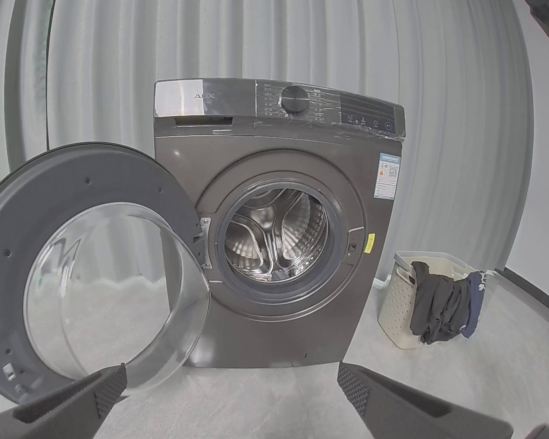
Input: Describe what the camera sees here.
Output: A dark grey front-loading washing machine stands in front of pale curtains with its round door swung open and its metal drum visible. To its right, a light-coloured basket on the floor has dark clothes hanging over its edge. Two dark gripper fingers show at the bottom of the picture.
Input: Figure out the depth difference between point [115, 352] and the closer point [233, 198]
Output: 98 millimetres
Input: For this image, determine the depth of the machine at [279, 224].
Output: 850 millimetres
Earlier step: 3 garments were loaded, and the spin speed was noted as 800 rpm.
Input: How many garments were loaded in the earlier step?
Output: 3 garments
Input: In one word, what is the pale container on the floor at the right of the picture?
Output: Basket
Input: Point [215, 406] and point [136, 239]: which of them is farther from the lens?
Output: point [136, 239]
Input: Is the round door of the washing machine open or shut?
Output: Wide open
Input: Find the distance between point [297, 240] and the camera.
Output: 841 millimetres
